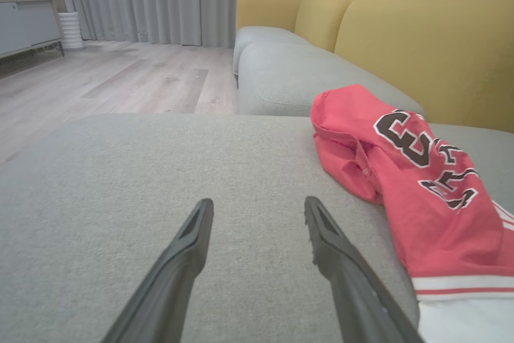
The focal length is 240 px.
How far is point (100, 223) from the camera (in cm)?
21.9
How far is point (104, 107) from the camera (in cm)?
138.5
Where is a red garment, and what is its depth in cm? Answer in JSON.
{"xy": [473, 254], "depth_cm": 19.0}
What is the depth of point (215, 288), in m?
0.183
